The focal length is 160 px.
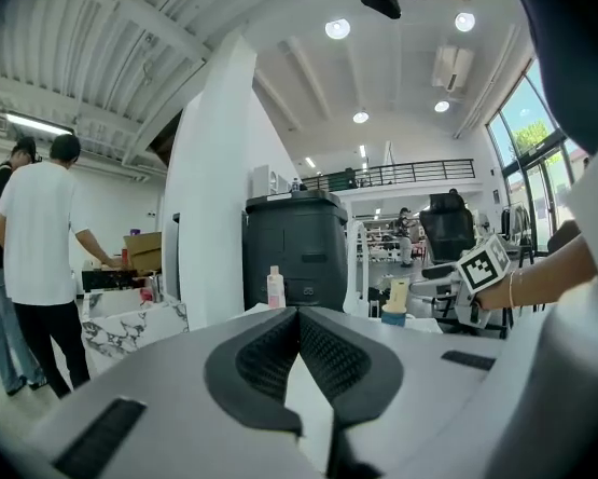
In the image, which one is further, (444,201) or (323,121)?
(323,121)

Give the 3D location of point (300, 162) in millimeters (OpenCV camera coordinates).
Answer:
(59, -3539, 6999)

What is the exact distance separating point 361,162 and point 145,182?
24.005 feet

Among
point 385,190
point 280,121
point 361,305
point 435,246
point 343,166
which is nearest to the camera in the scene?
point 361,305

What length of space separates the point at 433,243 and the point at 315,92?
19.776ft

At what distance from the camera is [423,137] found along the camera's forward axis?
453.1 centimetres

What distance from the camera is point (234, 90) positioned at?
0.716 metres

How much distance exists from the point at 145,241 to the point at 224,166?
131.6 cm

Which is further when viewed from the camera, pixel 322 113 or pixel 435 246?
pixel 322 113

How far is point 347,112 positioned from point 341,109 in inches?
12.07

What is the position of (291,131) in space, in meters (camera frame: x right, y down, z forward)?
(-0.309, -4.658, 6.161)

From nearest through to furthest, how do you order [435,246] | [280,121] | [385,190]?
[435,246], [385,190], [280,121]

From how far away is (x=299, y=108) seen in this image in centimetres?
509.3

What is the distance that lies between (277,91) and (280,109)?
3.082 feet

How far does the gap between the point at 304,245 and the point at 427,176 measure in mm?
6317

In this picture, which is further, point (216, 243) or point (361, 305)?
point (216, 243)

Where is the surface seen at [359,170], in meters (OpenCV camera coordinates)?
(2.350, -2.631, 5.792)

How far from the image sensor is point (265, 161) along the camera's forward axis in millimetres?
2484

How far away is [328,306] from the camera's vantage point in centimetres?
75.2

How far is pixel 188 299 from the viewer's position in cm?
65.2

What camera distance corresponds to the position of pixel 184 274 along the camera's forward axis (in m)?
0.664

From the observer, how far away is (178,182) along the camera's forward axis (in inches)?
50.47

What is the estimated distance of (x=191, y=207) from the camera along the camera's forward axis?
0.657 metres
